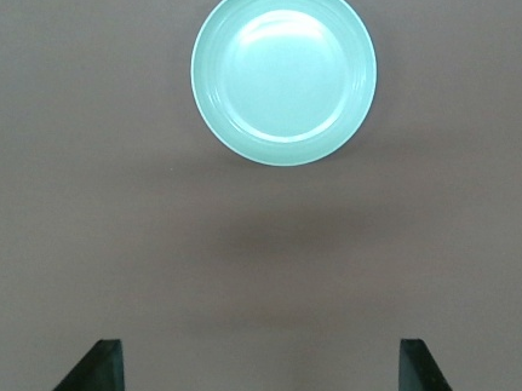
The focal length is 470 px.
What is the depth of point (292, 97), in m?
0.523
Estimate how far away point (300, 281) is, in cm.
58.2
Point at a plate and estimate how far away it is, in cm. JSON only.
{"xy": [284, 64], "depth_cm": 51.4}
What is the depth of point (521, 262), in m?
0.579
